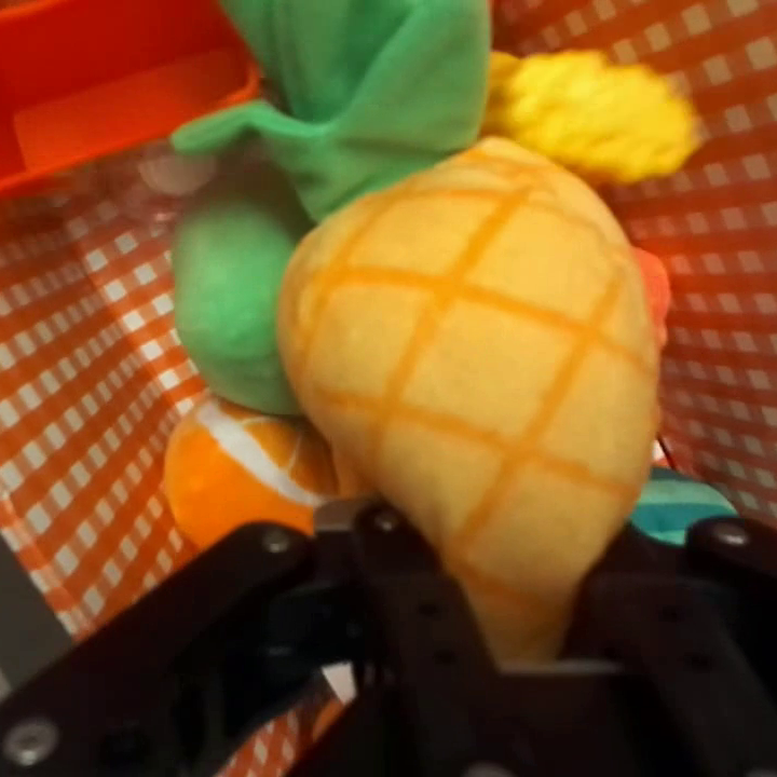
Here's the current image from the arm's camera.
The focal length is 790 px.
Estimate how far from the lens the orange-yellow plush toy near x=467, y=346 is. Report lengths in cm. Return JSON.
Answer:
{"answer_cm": 11.4}
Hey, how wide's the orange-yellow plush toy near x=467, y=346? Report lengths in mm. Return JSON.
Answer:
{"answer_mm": 50}
